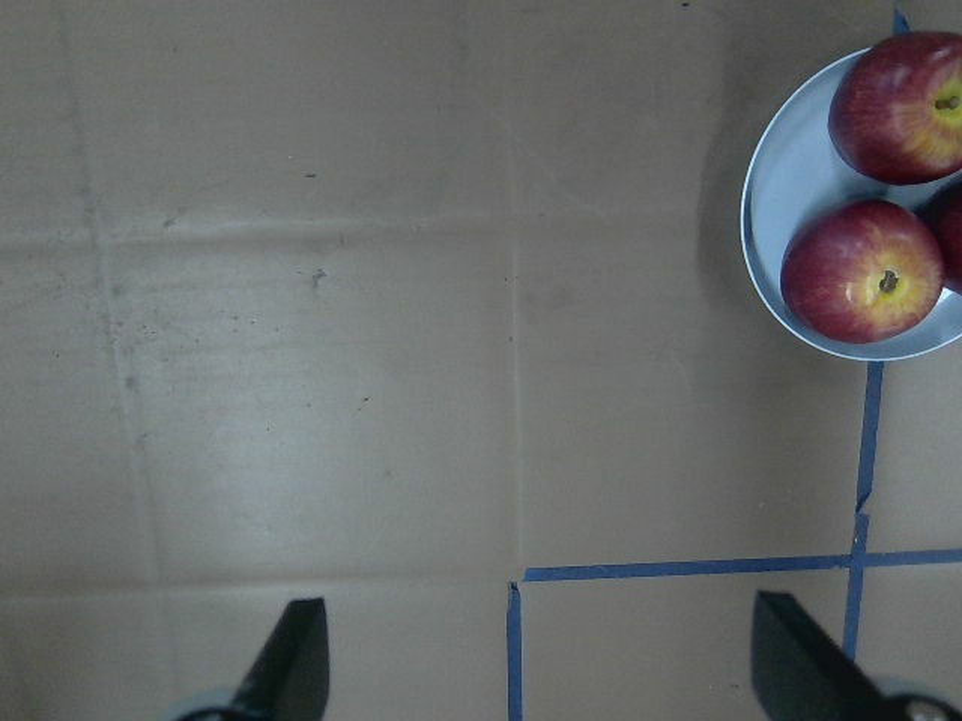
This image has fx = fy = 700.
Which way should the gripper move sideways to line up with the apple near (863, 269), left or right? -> right
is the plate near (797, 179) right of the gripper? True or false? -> true
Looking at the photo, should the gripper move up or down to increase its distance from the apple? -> down
